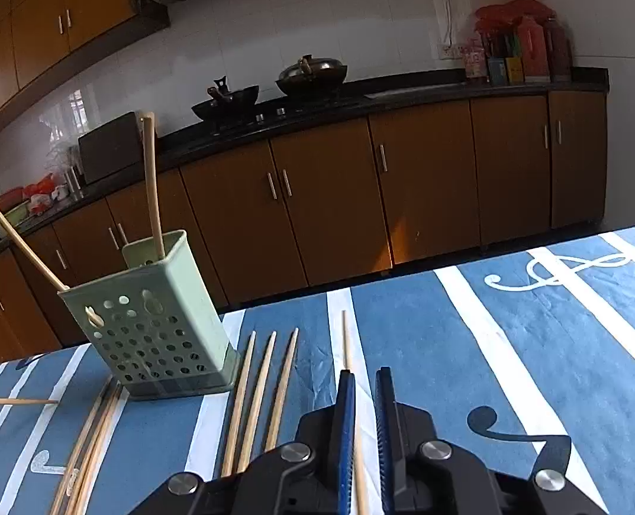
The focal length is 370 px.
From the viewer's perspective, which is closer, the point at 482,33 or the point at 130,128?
the point at 482,33

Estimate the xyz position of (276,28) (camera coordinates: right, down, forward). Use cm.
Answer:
(-24.6, -117.6, 161.0)

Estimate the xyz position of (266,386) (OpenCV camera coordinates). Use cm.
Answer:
(-4.8, 11.6, 31.5)

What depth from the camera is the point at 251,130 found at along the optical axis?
1364mm

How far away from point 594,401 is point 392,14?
6.421 ft

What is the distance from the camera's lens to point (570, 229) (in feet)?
5.057

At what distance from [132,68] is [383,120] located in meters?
1.438

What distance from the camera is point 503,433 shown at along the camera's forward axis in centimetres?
20.8

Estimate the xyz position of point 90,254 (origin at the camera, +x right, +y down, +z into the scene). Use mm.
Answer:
(-1076, -37, 1483)

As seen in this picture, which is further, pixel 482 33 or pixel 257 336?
pixel 482 33

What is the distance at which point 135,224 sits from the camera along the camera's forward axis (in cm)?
143.6

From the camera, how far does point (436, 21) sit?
1579 millimetres

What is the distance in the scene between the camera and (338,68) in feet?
4.618

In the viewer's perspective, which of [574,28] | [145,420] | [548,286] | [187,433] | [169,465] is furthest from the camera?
[574,28]

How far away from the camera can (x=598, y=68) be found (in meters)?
1.163

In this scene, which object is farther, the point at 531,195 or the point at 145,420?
the point at 531,195

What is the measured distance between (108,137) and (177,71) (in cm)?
52.1

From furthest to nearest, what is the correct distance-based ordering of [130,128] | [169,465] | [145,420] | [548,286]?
[130,128] > [548,286] > [145,420] > [169,465]

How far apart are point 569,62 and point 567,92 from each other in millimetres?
338

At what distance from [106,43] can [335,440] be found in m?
2.043

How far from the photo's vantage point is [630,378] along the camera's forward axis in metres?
0.201

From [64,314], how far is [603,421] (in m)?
2.155

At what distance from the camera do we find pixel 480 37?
1.543 meters
